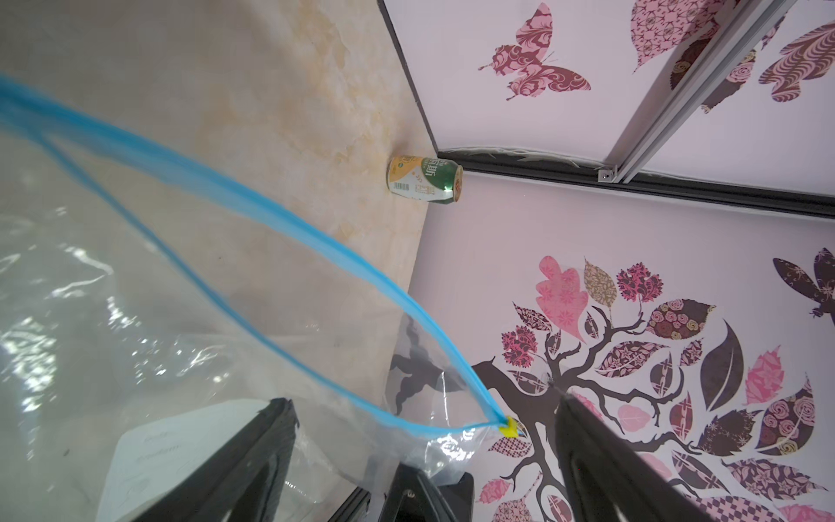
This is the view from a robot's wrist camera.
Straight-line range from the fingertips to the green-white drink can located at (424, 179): 38.4 centimetres.
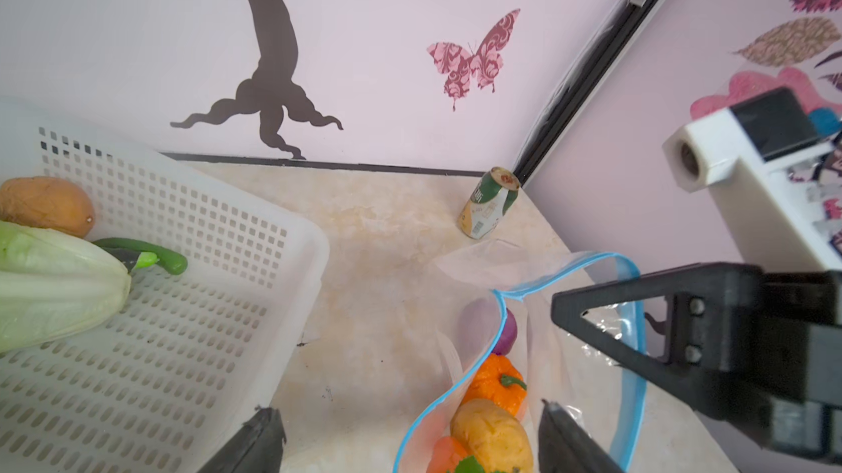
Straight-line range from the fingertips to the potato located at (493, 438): 22.8 centimetres.
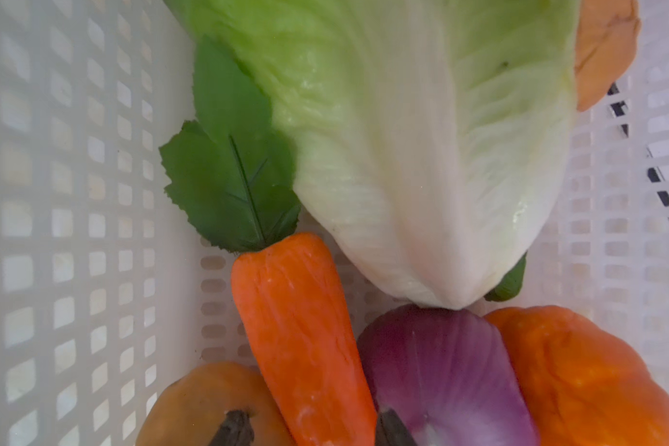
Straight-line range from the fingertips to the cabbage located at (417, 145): 8.1 centimetres.
